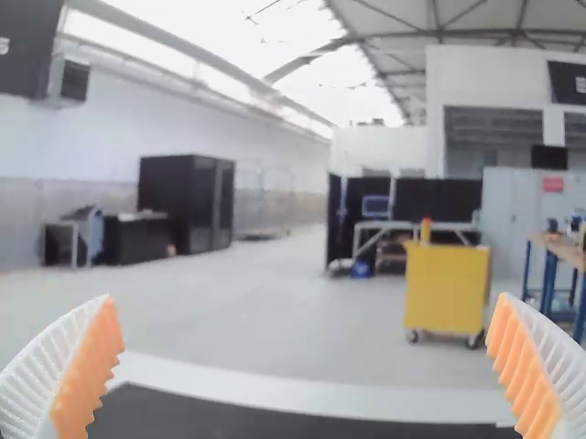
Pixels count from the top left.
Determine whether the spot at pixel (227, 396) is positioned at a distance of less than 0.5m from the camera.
No.
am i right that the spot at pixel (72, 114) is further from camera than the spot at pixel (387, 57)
No.
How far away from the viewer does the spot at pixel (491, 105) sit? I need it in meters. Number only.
6.4
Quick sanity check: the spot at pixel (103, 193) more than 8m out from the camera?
No.
